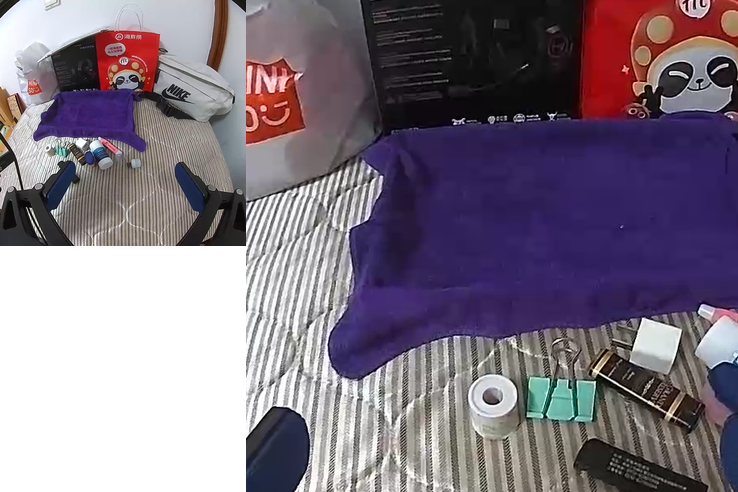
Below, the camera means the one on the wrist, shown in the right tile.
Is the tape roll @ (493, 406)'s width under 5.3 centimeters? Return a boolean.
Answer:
true
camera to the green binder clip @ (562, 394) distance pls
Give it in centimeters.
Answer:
29.5 centimeters.
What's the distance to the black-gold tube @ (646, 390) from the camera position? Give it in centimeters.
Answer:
It's about 29.8 centimeters away.
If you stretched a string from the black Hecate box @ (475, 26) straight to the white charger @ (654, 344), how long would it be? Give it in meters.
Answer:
Around 0.327 meters, point to point.
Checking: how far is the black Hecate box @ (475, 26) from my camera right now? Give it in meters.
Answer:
I'd estimate 0.424 meters.
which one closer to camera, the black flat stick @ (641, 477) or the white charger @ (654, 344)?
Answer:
Should be the black flat stick.
